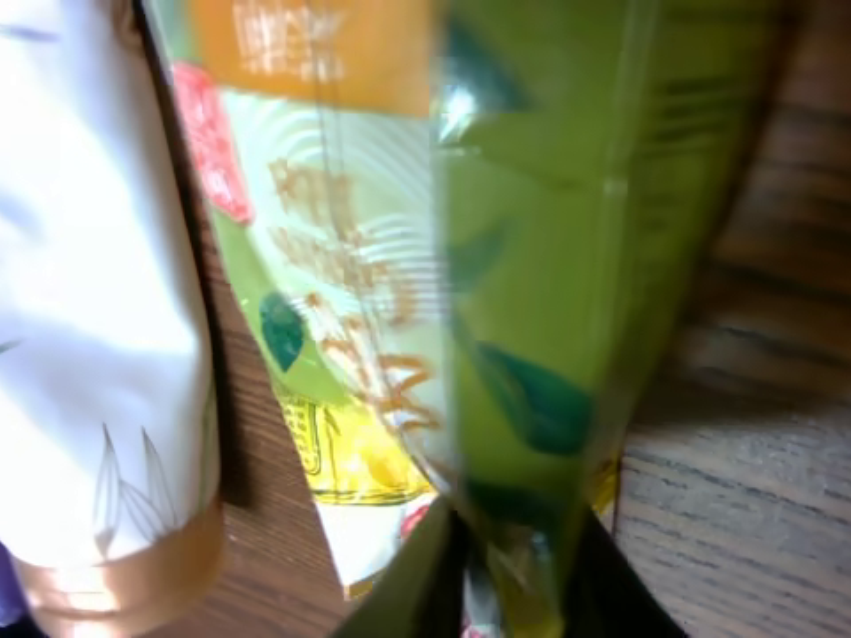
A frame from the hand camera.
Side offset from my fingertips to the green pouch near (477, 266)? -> 0.3 centimeters to the left.
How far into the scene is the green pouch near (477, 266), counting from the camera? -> Around 5.7 centimeters.
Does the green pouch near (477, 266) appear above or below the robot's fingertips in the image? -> Above.
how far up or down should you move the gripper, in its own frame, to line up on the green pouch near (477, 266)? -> 5.2 centimeters up.
